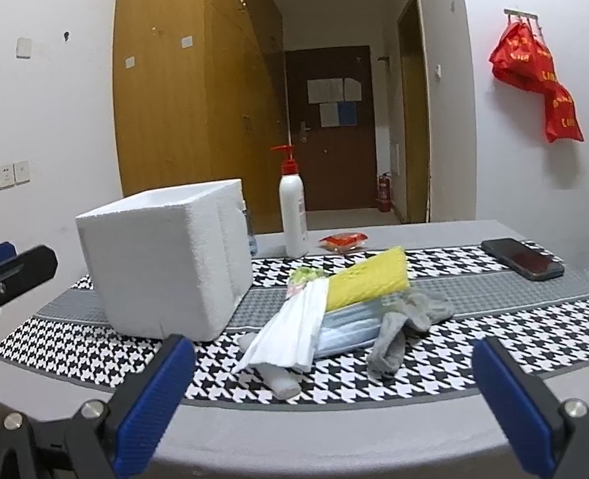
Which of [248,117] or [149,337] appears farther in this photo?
[248,117]

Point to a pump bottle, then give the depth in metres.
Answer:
(293, 209), 0.576 metres

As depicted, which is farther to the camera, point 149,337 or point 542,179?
point 542,179

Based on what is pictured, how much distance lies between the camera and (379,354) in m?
0.273

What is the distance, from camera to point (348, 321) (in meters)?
0.331

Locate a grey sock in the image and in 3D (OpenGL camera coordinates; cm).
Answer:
[404,319], at (10.3, -7.6, -29.6)

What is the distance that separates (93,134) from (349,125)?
10.116 ft

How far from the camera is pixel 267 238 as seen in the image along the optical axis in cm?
73.2

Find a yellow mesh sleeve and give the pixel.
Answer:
[368, 280]

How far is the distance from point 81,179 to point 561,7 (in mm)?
2591

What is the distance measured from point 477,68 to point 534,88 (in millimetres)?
291

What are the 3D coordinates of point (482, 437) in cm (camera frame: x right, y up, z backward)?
(13.6, -15.0, -18.7)

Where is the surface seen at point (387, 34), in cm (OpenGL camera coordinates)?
(97.2, 229.0, -309.2)

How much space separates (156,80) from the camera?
151.0cm

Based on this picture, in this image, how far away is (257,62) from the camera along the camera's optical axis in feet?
8.095

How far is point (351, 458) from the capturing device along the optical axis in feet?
0.652

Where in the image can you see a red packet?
[344,242]

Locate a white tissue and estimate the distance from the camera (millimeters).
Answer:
(292, 329), 316 millimeters

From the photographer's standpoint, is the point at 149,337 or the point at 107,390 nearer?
the point at 107,390

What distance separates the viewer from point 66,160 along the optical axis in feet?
4.098

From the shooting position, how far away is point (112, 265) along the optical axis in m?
0.354

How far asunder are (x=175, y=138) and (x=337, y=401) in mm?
1625

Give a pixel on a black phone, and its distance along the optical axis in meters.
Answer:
(522,258), 0.446 meters
